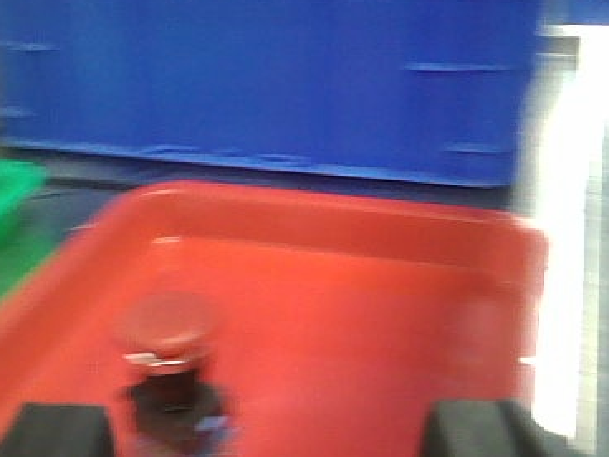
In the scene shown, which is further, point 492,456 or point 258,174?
point 258,174

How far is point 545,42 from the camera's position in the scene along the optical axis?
0.531 metres

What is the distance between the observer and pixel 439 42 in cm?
52.4

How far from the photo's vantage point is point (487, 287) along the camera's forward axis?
454 mm

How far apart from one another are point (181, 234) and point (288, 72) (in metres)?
0.139

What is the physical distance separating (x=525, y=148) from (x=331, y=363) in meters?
0.240

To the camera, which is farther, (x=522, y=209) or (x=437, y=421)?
(x=522, y=209)

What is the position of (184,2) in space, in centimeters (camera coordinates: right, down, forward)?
(-8.2, -15.5, 56.1)

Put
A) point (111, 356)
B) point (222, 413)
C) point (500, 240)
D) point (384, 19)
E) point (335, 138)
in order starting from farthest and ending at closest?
point (335, 138)
point (384, 19)
point (500, 240)
point (111, 356)
point (222, 413)

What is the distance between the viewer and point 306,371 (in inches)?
15.60

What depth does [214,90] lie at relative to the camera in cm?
58.7

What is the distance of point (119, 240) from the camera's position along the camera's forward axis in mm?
483

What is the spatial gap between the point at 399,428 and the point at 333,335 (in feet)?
0.248

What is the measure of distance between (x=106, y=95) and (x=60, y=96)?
0.132ft

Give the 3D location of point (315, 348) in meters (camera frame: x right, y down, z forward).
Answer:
(0.005, 0.061, 0.413)

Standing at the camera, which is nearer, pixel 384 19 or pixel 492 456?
pixel 492 456

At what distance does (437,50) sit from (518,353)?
214 mm

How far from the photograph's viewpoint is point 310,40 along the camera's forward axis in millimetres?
548

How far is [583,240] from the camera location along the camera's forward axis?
46.7 cm

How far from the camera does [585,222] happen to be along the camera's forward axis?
486mm

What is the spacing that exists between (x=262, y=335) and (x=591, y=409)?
0.163 metres

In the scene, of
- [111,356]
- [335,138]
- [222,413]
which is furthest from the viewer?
[335,138]

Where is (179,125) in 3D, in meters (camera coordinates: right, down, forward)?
(-0.093, -0.077, 0.609)
